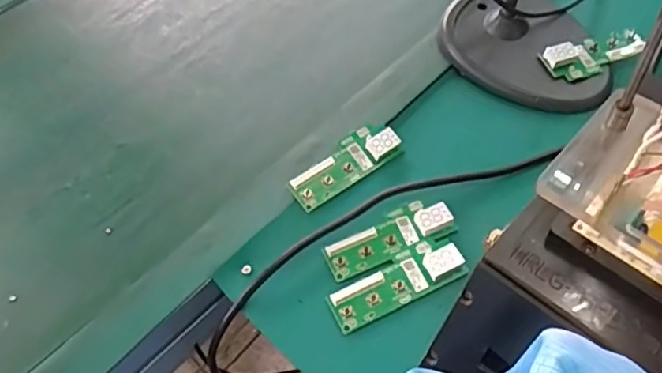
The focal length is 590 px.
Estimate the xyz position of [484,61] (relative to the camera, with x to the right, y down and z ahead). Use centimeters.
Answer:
(14.1, -11.5, 53.4)

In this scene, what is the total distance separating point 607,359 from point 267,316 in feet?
0.771

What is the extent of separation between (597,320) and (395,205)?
18.0 centimetres

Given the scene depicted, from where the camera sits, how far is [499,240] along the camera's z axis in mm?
348

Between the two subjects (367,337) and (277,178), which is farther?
(277,178)

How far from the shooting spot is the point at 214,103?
54.6 centimetres

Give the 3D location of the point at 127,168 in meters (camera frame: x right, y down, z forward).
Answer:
(-0.174, -0.016, 0.509)

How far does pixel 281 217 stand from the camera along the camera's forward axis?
1.514 ft

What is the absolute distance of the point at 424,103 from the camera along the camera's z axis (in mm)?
522

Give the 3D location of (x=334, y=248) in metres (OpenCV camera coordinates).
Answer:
(0.003, 0.046, 0.440)

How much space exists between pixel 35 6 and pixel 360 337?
547mm

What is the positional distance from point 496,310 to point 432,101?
9.35 inches

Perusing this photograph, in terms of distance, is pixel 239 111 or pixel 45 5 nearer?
pixel 239 111

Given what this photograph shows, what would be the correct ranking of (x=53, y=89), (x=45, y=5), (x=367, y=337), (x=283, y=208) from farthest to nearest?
(x=45, y=5) > (x=53, y=89) > (x=283, y=208) > (x=367, y=337)

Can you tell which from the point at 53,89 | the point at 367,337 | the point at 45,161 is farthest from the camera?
the point at 53,89

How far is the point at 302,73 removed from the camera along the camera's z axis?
1.838ft

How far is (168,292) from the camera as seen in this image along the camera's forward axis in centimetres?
43.4

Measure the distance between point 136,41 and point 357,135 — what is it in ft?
0.902

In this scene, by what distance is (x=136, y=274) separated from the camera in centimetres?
44.9

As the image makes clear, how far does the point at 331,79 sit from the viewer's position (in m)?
0.550

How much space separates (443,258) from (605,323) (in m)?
0.131

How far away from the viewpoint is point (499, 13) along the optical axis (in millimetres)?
547

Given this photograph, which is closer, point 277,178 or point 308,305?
point 308,305
